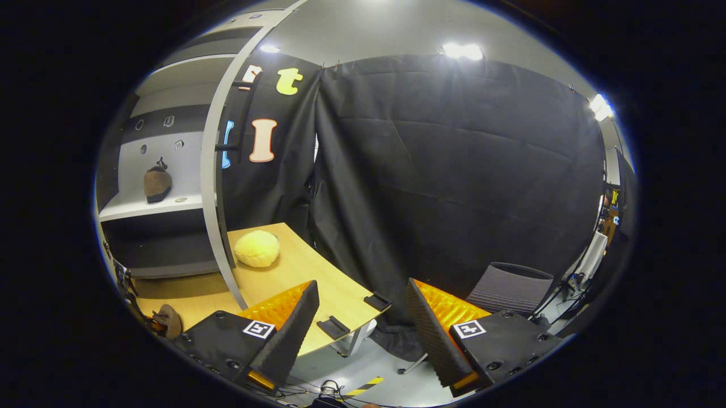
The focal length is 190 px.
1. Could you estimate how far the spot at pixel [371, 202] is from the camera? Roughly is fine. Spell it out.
Ninety-six centimetres.
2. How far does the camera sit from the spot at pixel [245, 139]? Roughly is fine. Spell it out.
Seventy-five centimetres.
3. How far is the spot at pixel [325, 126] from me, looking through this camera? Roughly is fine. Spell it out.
Ninety-nine centimetres.
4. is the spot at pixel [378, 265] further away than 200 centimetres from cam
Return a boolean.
False
